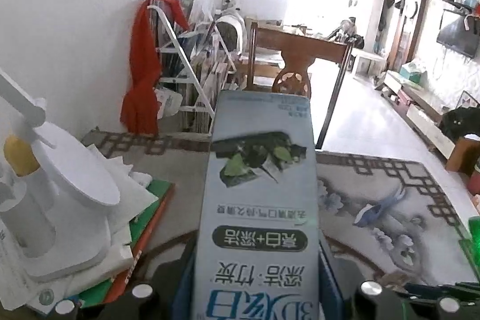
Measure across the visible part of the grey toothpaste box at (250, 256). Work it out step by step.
Real span ≈ 4.8 cm
Edges: (196, 254), (318, 259)
Span in the image = √((318 - 196)² + (259 - 254)²) = 122 px
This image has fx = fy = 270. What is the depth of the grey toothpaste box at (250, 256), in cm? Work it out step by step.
Distance from the camera = focal length × real span / span in the image = 270 × 4.8 / 122 = 10.6 cm
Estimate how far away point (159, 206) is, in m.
0.417
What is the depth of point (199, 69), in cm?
107.8
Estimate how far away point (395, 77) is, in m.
3.226
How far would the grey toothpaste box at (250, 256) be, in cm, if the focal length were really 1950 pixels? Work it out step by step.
Distance from the camera = focal length × real span / span in the image = 1950 × 4.8 / 122 = 76.7 cm
